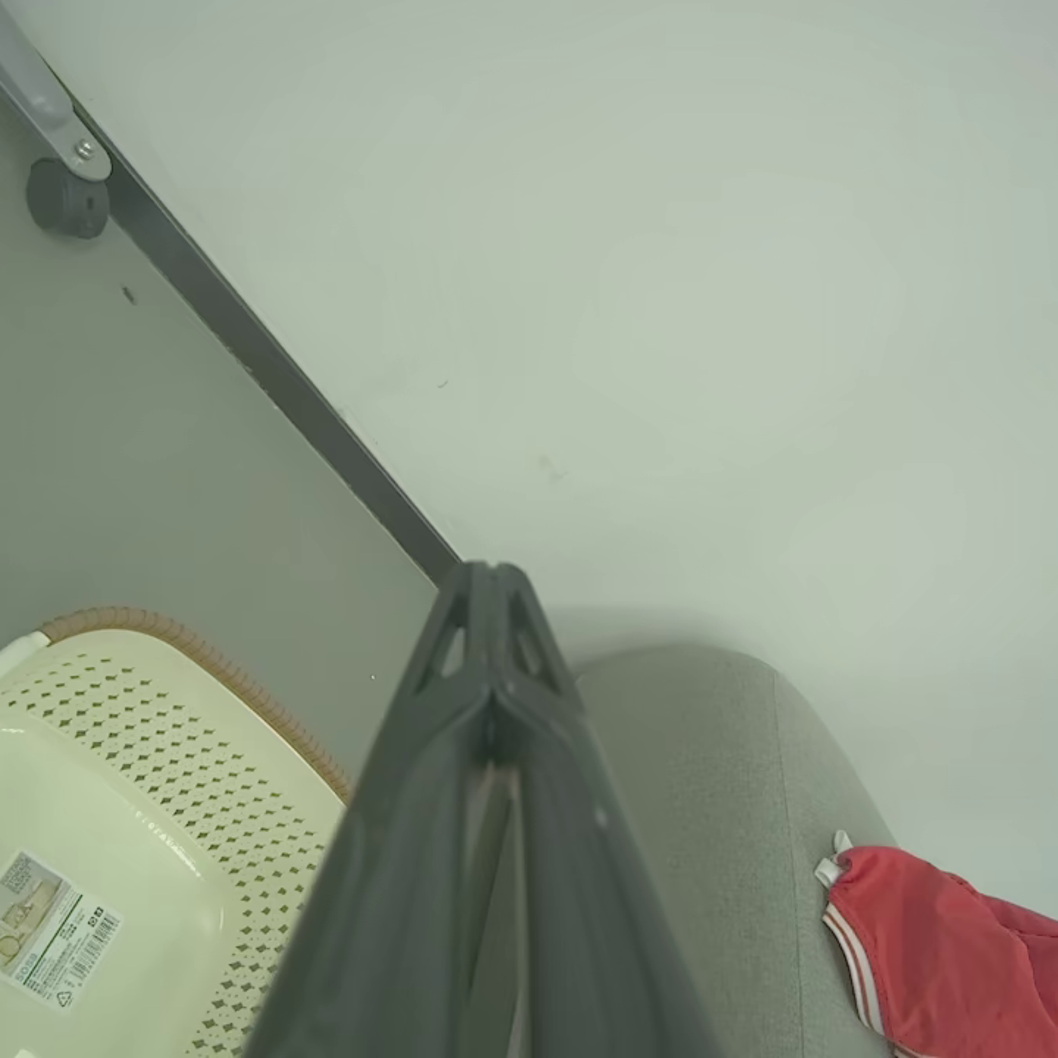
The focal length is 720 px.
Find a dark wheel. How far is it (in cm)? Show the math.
Location: (69, 203)
Opposite edges: (27, 182), (107, 222)
Apparent size = sqrt((107 - 27)^2 + (222 - 182)^2) = 89 px
True size ≈ 6.9 cm
Depth = focal length * true size / apparent size = 720 * 6.9 / 89 = 55.8 cm
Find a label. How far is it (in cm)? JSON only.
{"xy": [37, 930], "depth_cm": 42.5}
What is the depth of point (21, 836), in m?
0.434
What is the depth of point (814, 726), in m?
0.730
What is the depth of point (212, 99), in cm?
56.1
